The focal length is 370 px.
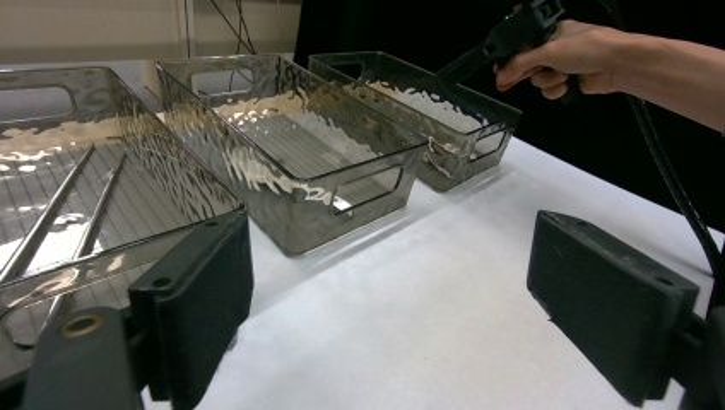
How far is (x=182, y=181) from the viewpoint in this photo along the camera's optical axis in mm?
292

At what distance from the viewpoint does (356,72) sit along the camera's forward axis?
0.607 metres

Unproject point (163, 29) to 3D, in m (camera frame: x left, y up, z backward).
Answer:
(0.698, 0.616, -1.291)

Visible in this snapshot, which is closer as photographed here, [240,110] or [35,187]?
[35,187]

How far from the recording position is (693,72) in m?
0.313

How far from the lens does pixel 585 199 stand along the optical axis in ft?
1.599

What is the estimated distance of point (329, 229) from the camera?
1.024 ft

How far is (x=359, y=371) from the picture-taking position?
0.235 metres

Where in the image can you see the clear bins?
(282,146)

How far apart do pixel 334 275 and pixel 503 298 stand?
0.473ft

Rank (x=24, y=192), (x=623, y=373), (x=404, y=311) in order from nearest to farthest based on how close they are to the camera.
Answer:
(x=623, y=373)
(x=404, y=311)
(x=24, y=192)

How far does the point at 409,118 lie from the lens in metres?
0.419

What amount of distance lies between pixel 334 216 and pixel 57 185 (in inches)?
9.45

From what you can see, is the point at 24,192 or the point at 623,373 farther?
the point at 24,192

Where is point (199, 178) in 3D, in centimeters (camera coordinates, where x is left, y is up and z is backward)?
(11.6, 1.9, -26.2)

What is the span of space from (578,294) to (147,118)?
0.336 m

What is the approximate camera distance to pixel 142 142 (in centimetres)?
33.8

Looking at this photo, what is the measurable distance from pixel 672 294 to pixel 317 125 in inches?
17.08
